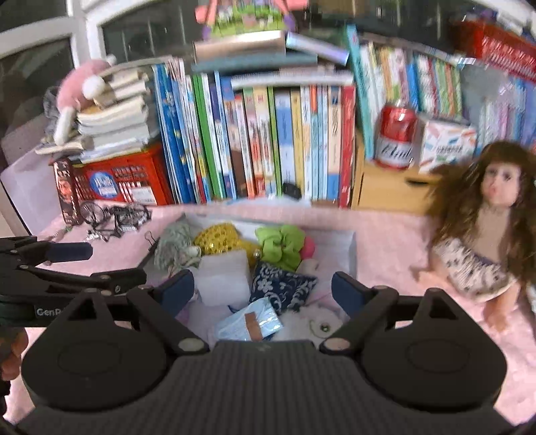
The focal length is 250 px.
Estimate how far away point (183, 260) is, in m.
0.325
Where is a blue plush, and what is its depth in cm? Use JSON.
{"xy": [287, 289], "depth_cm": 27.3}
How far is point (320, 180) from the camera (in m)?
0.478
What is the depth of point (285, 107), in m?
0.414
